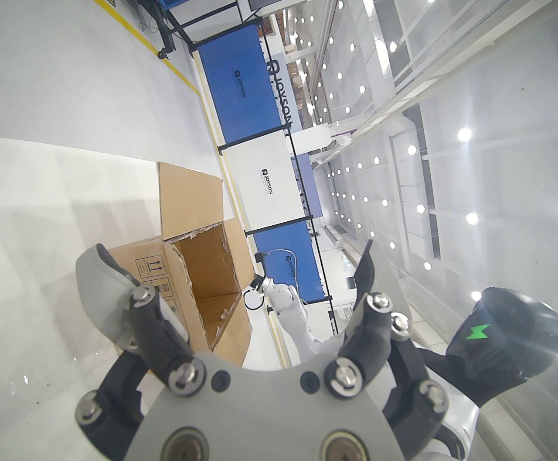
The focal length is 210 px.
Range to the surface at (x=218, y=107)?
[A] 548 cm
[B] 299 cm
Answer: [B] 299 cm
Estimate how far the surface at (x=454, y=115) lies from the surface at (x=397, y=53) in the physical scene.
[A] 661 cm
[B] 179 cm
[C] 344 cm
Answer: [B] 179 cm
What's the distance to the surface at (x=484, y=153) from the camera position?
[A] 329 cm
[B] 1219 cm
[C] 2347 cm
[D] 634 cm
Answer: [A] 329 cm
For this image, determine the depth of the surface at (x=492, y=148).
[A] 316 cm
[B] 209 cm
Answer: [A] 316 cm
